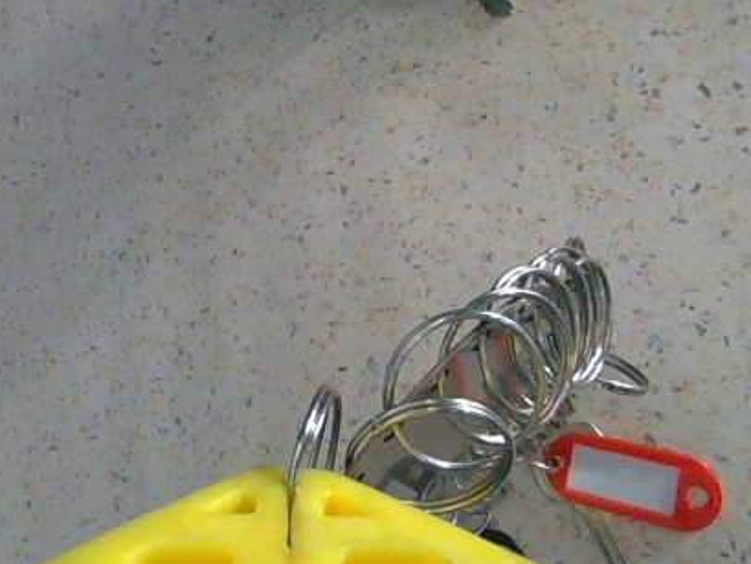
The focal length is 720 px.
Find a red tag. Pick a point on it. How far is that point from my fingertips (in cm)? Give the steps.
Where the fingertips would meet: at (290, 509), depth ≈ 9.3 cm
Red tag: at (667, 487), depth ≈ 21.3 cm
Forward = object depth - fingertip depth = 21.3 - 9.3 = 12.0 cm
Right of the fingertips ≈ 11.5 cm
Down from the fingertips ≈ 3.8 cm
Distance = √(forward² + right² + down²) = √(12.0² + 11.5² + 3.8²) = 17.0 cm
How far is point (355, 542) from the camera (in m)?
0.071
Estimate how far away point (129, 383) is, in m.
0.318
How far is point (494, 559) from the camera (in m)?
0.068
